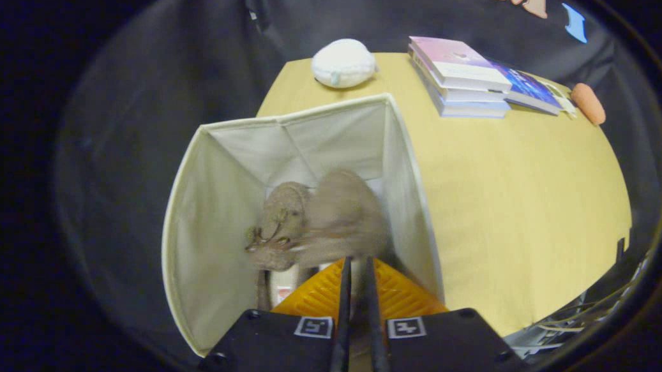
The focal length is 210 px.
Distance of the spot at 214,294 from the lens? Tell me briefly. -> Approximately 16.1 cm.
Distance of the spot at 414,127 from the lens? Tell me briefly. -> Approximately 33.7 cm.
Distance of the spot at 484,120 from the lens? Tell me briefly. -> Approximately 31.9 cm.
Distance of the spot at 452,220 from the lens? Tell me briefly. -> Approximately 25.0 cm.
